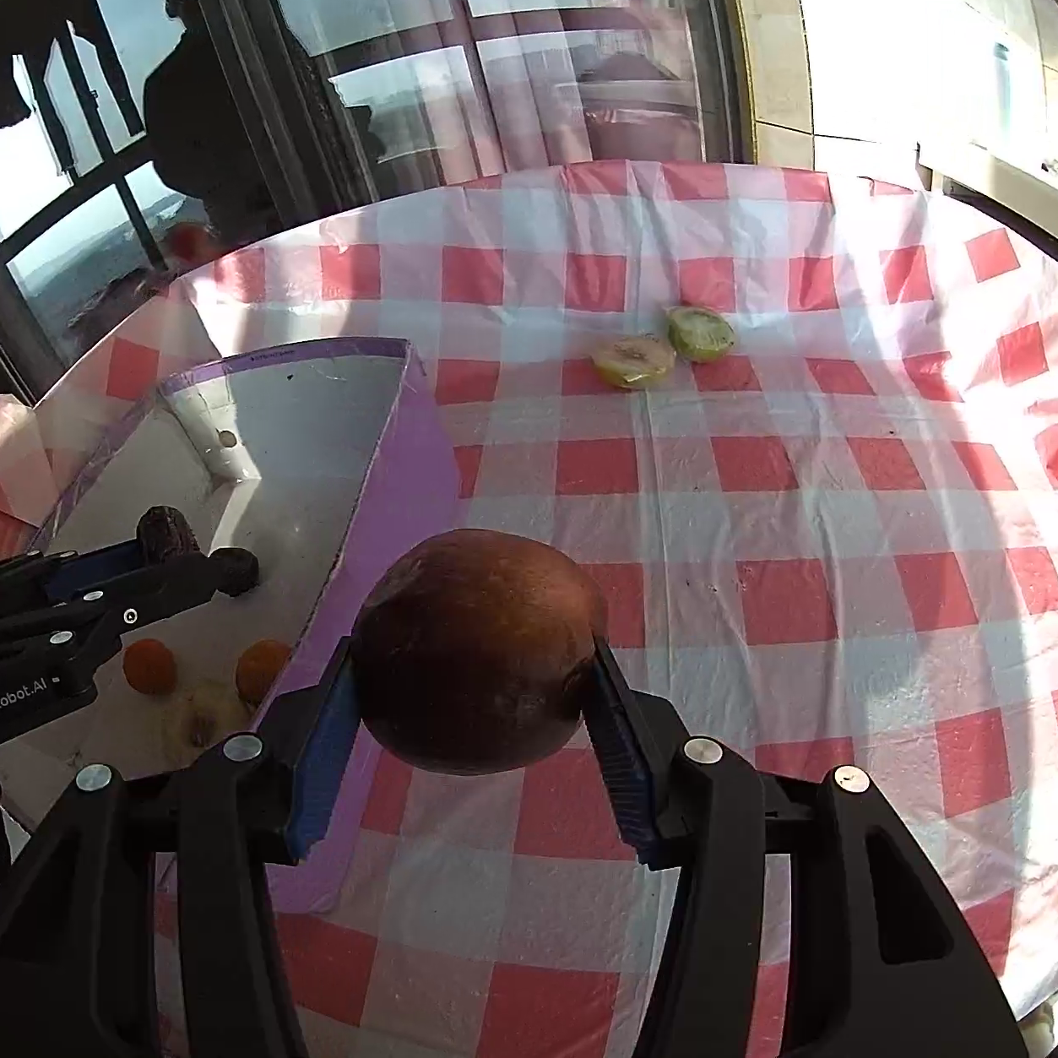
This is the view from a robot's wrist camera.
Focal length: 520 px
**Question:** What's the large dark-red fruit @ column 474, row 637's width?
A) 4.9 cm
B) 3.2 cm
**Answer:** A

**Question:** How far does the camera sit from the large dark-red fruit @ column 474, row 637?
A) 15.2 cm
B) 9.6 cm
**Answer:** B

